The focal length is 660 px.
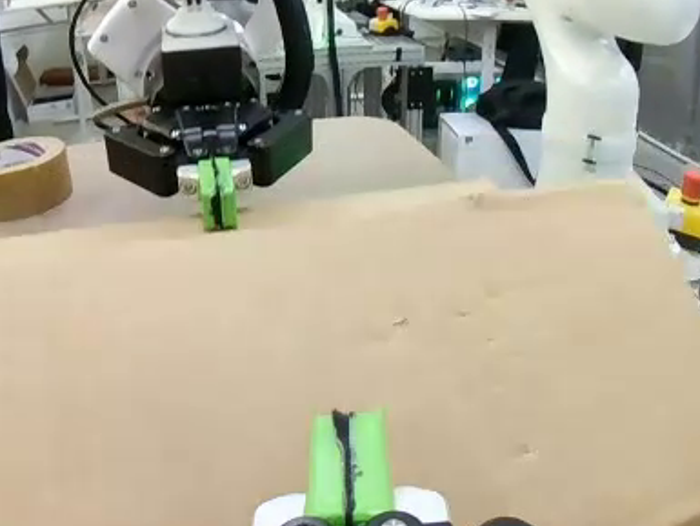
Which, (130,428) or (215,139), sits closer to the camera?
(130,428)

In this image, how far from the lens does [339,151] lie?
721 millimetres

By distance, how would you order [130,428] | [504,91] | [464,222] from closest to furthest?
[130,428]
[464,222]
[504,91]

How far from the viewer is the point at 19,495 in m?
0.154

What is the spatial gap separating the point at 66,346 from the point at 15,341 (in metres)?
0.020

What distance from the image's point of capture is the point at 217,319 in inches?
8.46

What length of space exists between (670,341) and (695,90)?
11.725ft

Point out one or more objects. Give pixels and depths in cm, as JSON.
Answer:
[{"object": "brown tape roll", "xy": [17, 177], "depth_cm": 55.7}]

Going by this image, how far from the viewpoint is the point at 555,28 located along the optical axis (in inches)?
27.03

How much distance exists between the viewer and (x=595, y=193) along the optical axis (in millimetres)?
277

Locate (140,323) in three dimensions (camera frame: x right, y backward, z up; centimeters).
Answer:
(-7.0, -21.3, -2.0)

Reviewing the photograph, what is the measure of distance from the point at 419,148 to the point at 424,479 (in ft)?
1.986

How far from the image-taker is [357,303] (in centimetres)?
22.2

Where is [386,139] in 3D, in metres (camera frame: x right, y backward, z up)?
(0.043, -0.761, 0.144)

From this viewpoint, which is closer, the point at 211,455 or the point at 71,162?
the point at 211,455

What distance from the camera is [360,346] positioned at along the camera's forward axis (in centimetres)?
20.5

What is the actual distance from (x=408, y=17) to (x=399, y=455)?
2.288 metres

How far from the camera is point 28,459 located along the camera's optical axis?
165 mm
